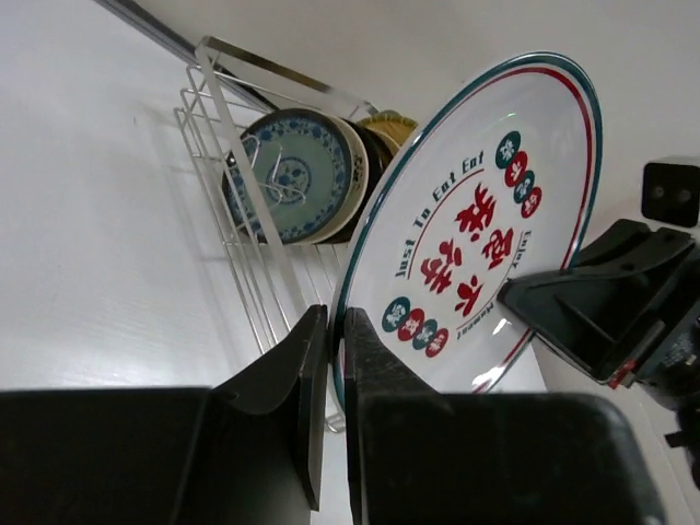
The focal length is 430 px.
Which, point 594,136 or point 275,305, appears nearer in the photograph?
point 594,136

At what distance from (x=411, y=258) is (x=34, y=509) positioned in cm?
15.4

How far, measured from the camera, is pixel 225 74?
22.44 inches

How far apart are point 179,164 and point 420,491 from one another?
489 mm

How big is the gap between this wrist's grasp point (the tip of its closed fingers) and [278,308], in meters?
0.320

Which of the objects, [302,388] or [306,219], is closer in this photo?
[302,388]

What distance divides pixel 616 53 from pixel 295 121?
0.524m

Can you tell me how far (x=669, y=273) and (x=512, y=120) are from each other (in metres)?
0.159

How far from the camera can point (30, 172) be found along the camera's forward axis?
1.108ft

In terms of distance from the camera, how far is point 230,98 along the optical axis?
582 millimetres

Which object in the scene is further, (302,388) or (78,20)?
(78,20)

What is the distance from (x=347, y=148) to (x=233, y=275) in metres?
0.173

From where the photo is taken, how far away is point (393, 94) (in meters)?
0.668

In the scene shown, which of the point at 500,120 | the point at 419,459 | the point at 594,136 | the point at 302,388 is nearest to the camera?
the point at 419,459

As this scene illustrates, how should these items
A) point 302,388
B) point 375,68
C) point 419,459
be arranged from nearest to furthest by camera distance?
point 419,459, point 302,388, point 375,68

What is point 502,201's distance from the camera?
20.0 cm

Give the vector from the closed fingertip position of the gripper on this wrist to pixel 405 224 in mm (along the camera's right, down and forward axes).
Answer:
(25, -32, 11)

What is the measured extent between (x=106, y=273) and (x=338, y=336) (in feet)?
0.926

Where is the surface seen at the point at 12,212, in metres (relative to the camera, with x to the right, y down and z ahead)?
(-0.253, -0.041, 0.314)

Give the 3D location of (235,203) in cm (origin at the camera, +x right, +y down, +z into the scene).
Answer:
(-12.7, -7.0, 46.3)

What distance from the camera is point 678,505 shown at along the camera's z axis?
70.1 cm

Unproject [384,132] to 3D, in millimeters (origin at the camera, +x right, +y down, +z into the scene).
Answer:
(41, -176, 556)

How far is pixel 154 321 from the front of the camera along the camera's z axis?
358 millimetres

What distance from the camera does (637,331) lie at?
0.820 feet

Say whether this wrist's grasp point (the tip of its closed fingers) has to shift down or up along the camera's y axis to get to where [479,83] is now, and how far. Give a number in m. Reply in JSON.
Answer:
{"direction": "up", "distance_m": 0.078}

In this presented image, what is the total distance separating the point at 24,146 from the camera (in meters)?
0.344

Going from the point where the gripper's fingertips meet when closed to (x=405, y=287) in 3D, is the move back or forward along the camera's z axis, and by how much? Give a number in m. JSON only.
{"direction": "forward", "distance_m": 0.030}
